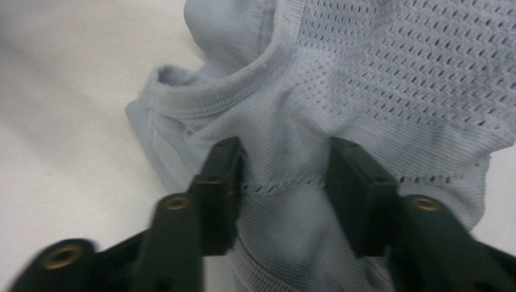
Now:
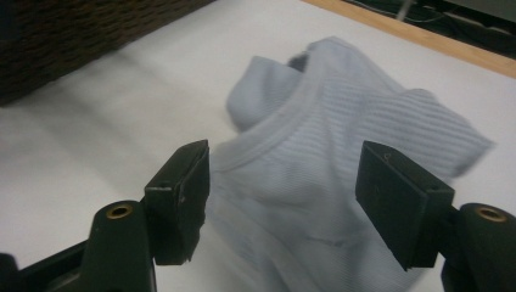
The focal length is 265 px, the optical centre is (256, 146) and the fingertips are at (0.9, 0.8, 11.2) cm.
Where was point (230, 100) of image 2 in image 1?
[189, 6]
